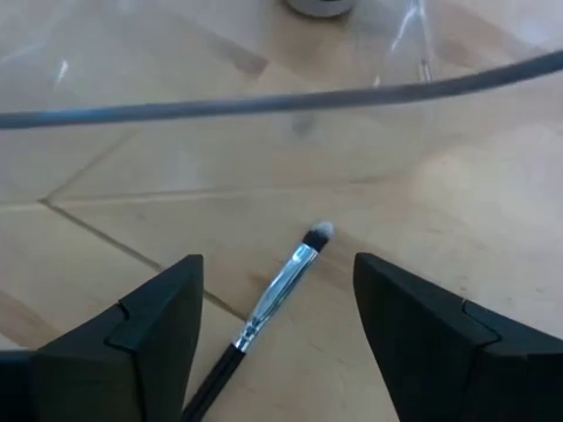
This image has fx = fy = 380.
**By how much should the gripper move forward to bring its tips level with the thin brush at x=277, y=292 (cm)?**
1.8 centimetres

